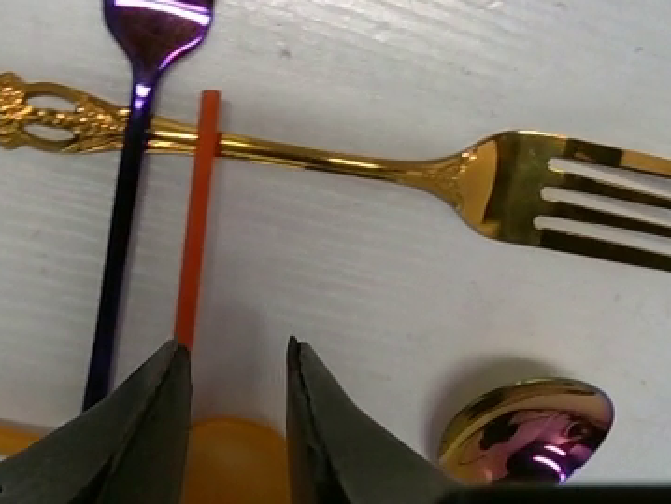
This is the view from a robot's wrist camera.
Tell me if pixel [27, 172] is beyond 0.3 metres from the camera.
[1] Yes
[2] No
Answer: 2
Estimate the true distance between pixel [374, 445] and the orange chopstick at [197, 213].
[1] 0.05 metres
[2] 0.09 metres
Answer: 2
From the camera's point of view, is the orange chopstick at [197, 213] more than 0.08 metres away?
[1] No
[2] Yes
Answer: 2
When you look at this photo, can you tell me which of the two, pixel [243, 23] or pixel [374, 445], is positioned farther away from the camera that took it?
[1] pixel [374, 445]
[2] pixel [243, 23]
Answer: 2
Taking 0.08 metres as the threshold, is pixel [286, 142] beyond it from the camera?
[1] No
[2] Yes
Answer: 2
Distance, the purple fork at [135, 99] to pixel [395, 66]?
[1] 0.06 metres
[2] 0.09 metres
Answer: 1
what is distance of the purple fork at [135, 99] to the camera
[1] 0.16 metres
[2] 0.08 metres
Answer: 1
